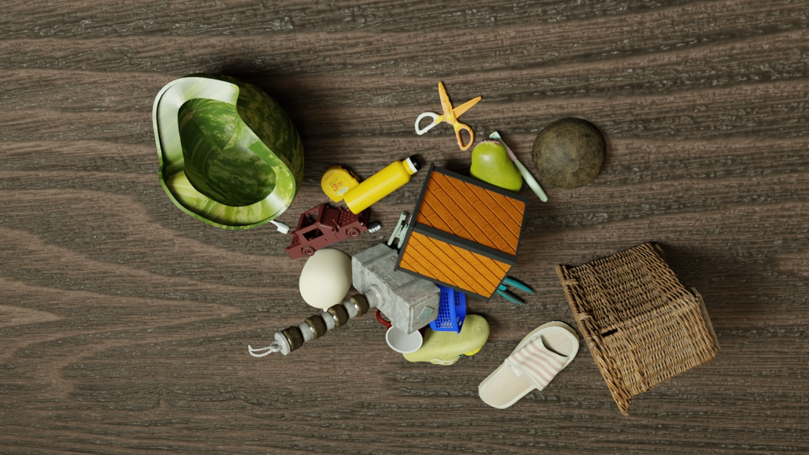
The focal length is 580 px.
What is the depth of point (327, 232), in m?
1.054
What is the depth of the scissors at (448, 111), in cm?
97.5
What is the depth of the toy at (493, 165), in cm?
97.9
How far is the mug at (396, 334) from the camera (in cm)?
115.6
